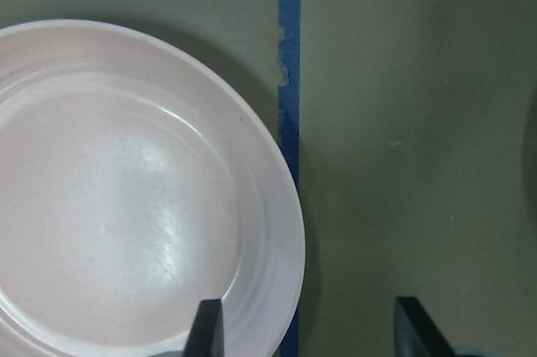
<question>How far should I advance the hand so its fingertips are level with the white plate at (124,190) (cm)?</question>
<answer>7</answer>
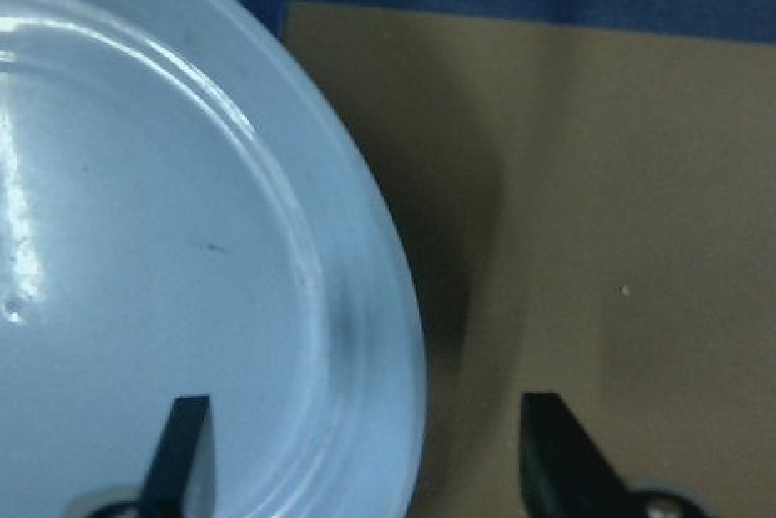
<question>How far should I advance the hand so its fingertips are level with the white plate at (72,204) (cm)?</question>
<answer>2</answer>
